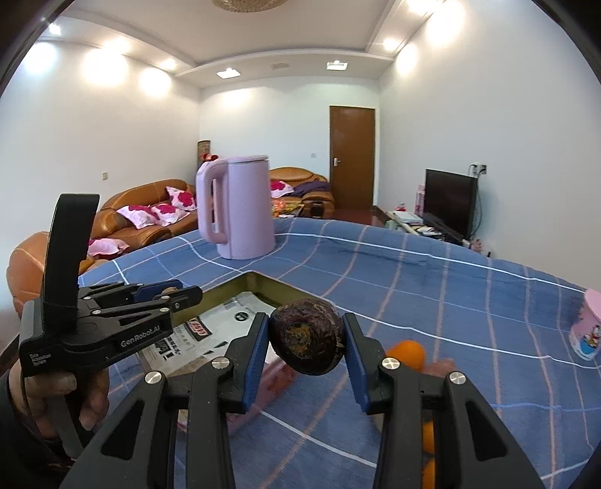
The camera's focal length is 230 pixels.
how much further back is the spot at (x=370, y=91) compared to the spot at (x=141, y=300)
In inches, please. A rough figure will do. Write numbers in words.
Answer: one hundred twenty-eight inches
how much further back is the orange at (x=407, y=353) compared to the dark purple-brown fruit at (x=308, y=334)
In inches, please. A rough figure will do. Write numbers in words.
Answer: three inches
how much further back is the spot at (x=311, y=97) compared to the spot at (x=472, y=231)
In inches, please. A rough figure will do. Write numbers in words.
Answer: eighty-six inches
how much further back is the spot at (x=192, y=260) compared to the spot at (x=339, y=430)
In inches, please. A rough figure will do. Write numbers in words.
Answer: twelve inches
